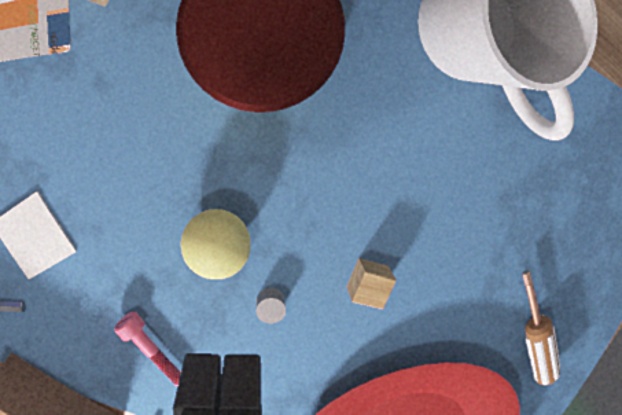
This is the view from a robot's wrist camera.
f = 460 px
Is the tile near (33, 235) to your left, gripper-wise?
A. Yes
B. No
A. Yes
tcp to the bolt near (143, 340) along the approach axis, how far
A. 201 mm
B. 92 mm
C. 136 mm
C. 136 mm
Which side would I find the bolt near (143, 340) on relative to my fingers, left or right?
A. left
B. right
A. left
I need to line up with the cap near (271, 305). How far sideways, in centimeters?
1.9 cm right.
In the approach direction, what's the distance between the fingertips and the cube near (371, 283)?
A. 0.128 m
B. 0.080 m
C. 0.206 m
A. 0.128 m
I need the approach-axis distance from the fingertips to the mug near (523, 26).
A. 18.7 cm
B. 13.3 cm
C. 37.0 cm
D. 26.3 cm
B. 13.3 cm
